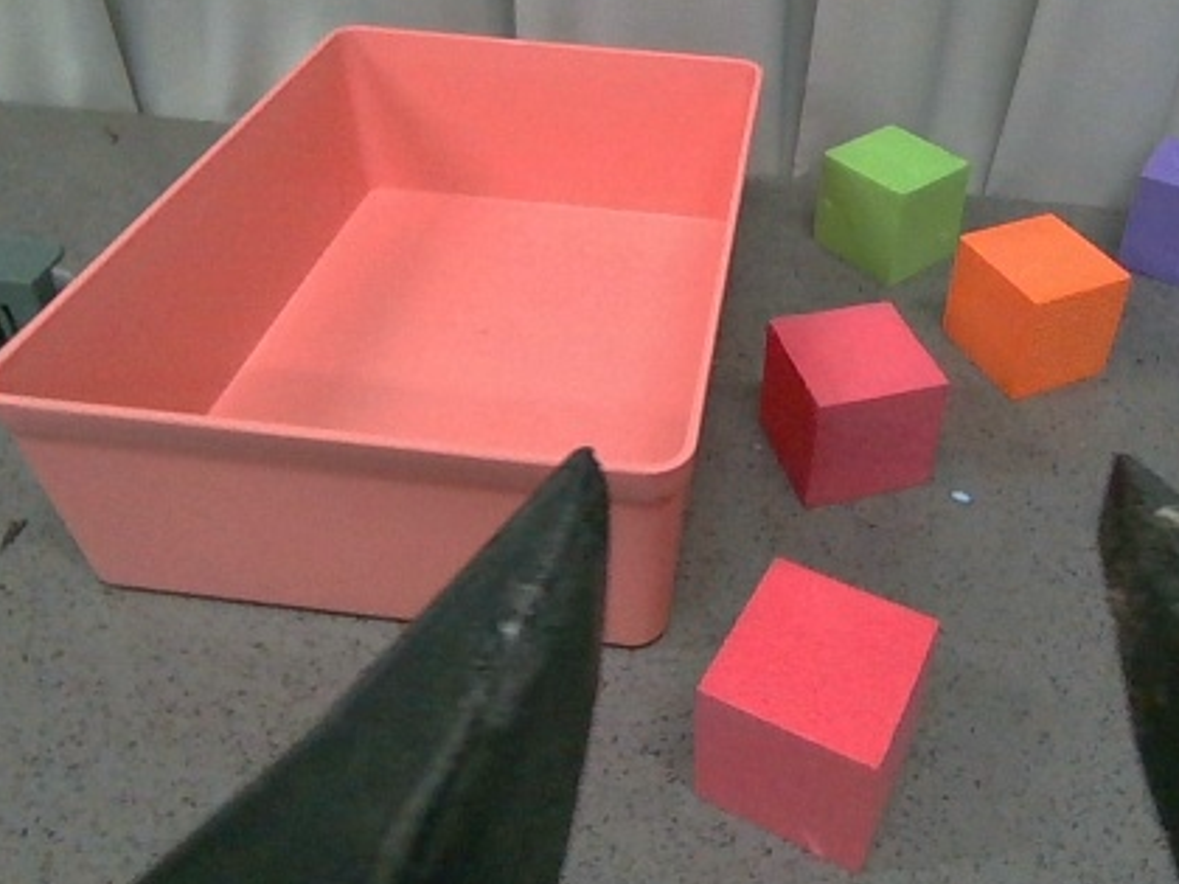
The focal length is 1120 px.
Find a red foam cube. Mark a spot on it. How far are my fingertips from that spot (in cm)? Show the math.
Where the fingertips would meet: pixel (850, 489), depth ~ 10.2 cm
Red foam cube: pixel (809, 691), depth ~ 33.8 cm
Ahead = object depth - fingertip depth = 33.8 - 10.2 = 23.6 cm
Right of the fingertips ~ 1.2 cm
Down from the fingertips ~ 10.4 cm
Straight-line distance = sqrt(ahead**2 + right**2 + down**2) = sqrt(23.6**2 + 1.2**2 + 10.4**2) = 25.8 cm
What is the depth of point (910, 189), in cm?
59.9
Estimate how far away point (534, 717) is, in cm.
7.6
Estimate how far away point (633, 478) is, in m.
0.345
